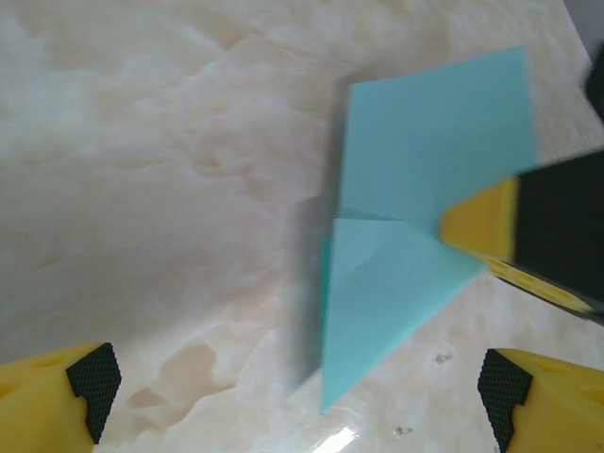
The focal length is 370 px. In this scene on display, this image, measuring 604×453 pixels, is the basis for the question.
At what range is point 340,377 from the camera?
0.175 meters

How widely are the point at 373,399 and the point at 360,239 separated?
9.2 centimetres

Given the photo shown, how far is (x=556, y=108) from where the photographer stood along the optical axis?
0.397m

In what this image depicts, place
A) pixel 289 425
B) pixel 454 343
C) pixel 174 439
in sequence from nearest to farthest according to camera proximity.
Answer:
pixel 174 439 < pixel 289 425 < pixel 454 343

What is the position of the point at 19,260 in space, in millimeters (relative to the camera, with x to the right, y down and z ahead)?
(-111, 13, 148)

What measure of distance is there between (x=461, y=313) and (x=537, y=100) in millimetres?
267

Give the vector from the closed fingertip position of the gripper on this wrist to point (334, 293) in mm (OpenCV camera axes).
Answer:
(18, -3, 90)

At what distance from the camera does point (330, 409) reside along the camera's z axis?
0.193m

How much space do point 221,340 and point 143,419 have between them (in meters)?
0.045

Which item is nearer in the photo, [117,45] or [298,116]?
[117,45]

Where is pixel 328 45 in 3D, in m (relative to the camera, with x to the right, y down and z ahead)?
(0.023, -0.129, 0.259)

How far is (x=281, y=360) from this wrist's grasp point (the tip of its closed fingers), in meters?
0.099

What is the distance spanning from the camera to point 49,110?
0.166 m

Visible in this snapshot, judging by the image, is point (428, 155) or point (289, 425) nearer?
point (289, 425)

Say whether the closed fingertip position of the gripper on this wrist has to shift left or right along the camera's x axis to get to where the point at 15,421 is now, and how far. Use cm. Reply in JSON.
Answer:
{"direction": "left", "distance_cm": 4.9}

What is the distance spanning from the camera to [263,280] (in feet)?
0.637

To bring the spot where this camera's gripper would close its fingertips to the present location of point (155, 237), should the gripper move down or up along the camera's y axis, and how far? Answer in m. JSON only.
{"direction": "up", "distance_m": 0.031}

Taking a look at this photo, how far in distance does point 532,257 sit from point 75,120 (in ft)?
0.662

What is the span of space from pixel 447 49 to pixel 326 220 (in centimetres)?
22.1

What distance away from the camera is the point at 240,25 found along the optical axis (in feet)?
0.748

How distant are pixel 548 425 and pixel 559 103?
1.465 feet

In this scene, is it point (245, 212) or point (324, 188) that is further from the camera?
point (324, 188)

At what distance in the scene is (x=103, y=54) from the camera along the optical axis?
0.605ft

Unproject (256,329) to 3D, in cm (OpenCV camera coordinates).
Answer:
(-2.0, 5.0, 18.6)

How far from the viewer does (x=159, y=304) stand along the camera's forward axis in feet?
0.551

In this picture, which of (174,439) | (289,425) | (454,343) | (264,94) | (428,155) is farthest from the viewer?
(454,343)

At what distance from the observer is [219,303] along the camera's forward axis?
18.1cm
